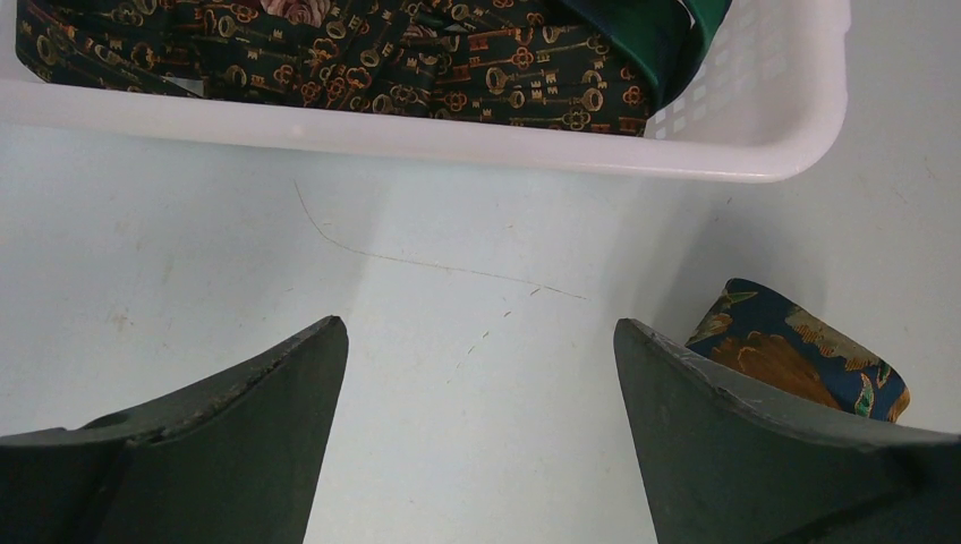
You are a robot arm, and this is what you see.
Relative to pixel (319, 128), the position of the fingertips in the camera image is lower.
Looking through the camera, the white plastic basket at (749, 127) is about 7.9 inches away.
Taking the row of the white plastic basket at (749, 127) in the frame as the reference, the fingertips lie below it.
